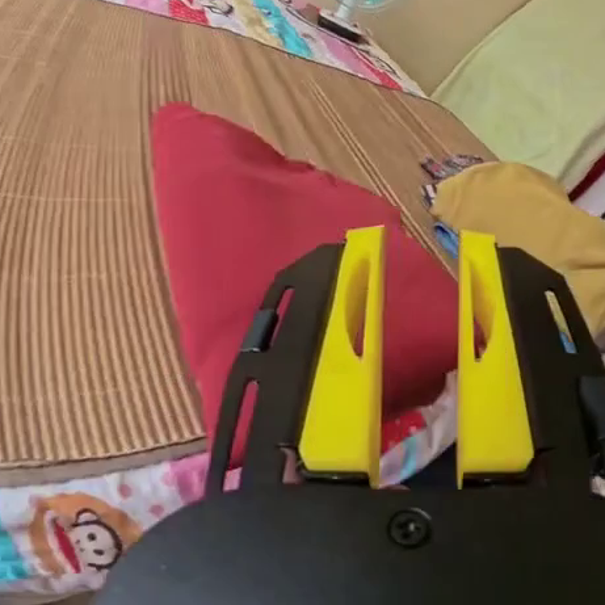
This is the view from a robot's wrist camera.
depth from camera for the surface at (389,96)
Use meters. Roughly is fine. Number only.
1.04
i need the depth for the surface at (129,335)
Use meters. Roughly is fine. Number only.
0.31
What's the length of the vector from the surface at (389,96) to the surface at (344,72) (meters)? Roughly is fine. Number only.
0.16
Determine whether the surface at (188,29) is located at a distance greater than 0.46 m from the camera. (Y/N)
Y
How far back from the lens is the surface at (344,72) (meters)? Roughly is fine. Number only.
1.01
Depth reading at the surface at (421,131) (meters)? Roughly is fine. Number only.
0.93
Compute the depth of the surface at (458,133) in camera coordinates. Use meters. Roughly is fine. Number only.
1.08
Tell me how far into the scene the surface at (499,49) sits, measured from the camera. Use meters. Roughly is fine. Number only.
1.76
